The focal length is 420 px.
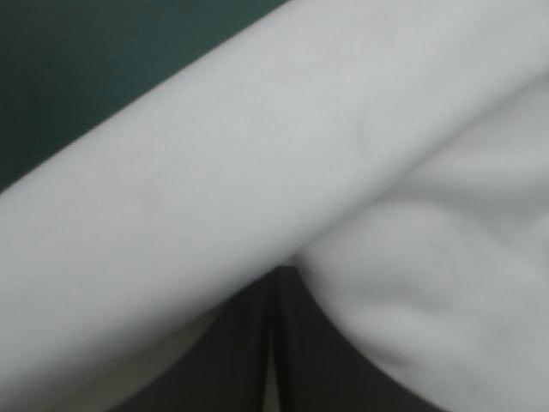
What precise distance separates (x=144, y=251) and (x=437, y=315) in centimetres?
8.2

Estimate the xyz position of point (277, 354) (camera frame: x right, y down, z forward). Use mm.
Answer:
(2, 42, 106)

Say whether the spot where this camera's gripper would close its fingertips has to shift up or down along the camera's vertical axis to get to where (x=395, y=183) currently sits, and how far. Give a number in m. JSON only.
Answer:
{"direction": "up", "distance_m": 0.032}

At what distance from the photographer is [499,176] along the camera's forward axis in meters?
0.118

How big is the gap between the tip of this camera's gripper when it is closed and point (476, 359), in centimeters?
5.9

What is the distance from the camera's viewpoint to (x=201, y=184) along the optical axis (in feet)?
0.298

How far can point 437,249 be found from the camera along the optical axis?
119mm

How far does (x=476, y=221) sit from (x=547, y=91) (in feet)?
0.137

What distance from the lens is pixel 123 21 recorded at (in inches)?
4.40

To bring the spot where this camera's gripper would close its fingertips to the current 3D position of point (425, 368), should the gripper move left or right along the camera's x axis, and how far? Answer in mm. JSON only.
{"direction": "right", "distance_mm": 41}

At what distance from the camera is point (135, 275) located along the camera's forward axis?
0.087m

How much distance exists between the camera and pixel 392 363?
0.119 m

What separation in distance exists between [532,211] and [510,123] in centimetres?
2.6

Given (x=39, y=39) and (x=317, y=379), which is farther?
(x=39, y=39)

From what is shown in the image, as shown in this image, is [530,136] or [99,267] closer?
[99,267]

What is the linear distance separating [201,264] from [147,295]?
12 mm

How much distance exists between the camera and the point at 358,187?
0.334 feet

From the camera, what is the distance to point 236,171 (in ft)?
0.305

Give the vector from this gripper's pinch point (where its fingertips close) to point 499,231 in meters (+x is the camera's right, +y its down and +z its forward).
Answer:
(0.064, -0.018, 0.002)

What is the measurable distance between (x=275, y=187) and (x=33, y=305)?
0.054 metres

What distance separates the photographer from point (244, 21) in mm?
114

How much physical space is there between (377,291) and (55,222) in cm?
8.2

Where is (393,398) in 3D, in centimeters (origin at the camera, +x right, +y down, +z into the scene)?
(1.7, 3.0, 6.1)

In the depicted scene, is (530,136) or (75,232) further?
(530,136)

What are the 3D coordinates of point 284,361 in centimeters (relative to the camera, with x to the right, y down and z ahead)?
(0.3, 3.7, 8.9)
